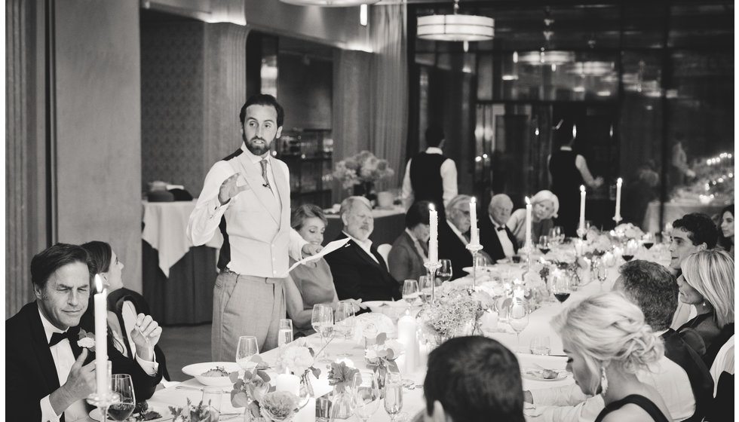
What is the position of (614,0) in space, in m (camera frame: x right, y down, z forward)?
(3.11, -2.67, 11.46)

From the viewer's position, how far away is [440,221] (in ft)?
21.5

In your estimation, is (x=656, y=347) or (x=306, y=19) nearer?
(x=656, y=347)

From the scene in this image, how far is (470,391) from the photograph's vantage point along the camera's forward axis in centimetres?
169

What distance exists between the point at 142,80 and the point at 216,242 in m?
2.32

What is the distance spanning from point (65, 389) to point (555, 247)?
465 cm

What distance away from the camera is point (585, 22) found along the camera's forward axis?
38.8 ft

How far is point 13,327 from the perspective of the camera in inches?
109

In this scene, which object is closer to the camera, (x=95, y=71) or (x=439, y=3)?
(x=95, y=71)

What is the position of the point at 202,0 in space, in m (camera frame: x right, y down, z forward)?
(-1.63, -2.05, 8.80)

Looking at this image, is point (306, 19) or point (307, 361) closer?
point (307, 361)

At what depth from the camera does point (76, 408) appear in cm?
282

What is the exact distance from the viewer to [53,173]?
6129mm

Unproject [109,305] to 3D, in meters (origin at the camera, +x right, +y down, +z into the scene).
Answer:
(-1.04, 0.38, 3.61)

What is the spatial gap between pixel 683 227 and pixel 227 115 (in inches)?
215

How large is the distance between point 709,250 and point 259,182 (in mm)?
1918

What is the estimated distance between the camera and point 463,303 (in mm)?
3314

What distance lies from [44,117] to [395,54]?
6567mm

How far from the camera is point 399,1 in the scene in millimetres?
10375

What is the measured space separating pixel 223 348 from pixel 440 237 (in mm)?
2715

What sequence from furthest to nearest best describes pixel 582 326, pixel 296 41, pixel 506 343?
pixel 296 41 → pixel 506 343 → pixel 582 326

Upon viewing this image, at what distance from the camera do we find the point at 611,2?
11.5 meters

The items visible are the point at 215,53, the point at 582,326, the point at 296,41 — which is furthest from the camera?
the point at 296,41
